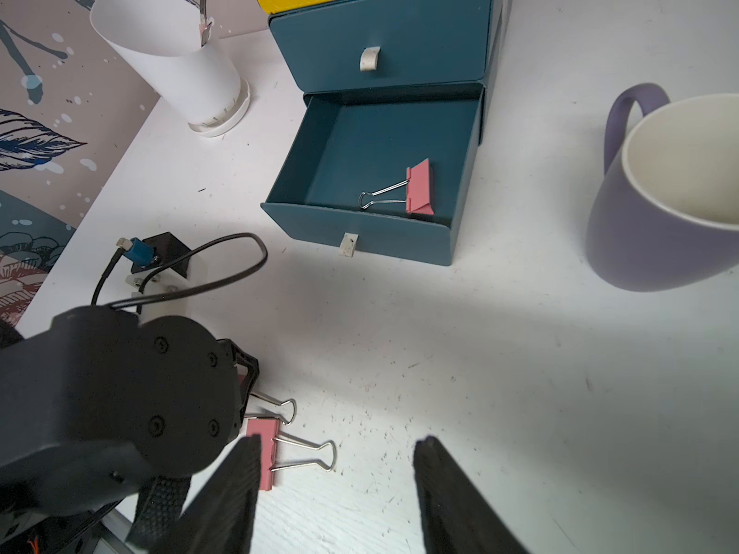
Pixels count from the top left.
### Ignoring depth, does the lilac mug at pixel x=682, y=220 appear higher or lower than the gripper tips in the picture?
Higher.

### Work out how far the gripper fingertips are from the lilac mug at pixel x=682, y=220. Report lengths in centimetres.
Around 19.8 centimetres.

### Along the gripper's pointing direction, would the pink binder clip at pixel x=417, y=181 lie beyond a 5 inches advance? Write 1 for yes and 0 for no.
1

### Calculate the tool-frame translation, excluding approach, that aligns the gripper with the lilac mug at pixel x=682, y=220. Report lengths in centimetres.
17.2 centimetres to the right, 4.1 centimetres up.

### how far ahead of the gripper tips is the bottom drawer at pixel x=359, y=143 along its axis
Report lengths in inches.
Around 13.8 inches.

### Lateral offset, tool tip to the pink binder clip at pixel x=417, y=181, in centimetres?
8.3 centimetres to the right.

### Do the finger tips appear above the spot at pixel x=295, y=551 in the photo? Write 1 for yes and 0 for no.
1.

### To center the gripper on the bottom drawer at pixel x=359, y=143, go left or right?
Right.

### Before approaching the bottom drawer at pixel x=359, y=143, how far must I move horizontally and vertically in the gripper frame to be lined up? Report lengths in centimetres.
2.8 centimetres to the right, 5.1 centimetres up.

